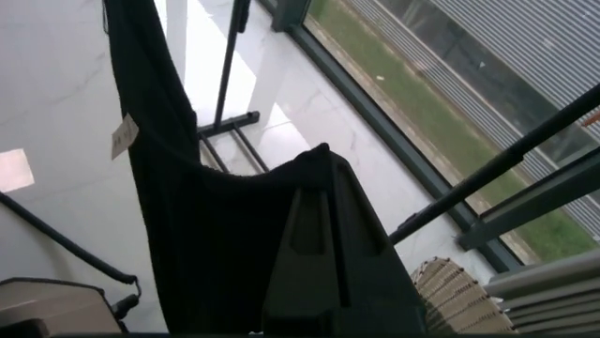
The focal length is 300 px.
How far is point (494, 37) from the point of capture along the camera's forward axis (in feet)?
3.609

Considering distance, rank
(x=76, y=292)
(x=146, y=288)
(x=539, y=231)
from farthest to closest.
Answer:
(x=539, y=231)
(x=146, y=288)
(x=76, y=292)

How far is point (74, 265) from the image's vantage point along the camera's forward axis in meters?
0.784

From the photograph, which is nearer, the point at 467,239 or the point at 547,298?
the point at 547,298

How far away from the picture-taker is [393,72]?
1.449 m

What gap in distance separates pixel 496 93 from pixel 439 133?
0.286 m

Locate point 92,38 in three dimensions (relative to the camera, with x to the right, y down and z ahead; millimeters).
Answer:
(-905, -565, 1293)

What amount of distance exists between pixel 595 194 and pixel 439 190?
0.545m

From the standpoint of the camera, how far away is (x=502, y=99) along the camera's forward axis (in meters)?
1.149

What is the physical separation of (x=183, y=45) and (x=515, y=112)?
1.488m

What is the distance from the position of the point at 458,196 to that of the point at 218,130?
947 millimetres

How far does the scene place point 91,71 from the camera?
1.194 m

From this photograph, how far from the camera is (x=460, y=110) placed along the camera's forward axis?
127.6 cm

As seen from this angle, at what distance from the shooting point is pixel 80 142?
988 millimetres

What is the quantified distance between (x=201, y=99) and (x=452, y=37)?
3.547 feet

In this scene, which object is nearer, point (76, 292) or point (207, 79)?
point (76, 292)

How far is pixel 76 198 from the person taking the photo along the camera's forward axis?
0.882 meters

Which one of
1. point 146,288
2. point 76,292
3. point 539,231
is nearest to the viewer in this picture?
point 76,292

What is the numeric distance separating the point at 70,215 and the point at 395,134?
1376 mm

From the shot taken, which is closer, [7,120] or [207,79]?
[7,120]

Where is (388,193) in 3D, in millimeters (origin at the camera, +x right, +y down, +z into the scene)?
(416, 118, 1411)

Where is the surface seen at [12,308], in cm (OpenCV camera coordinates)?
(-49.4, 24.1, 50.8)

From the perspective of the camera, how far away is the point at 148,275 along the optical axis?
865 millimetres
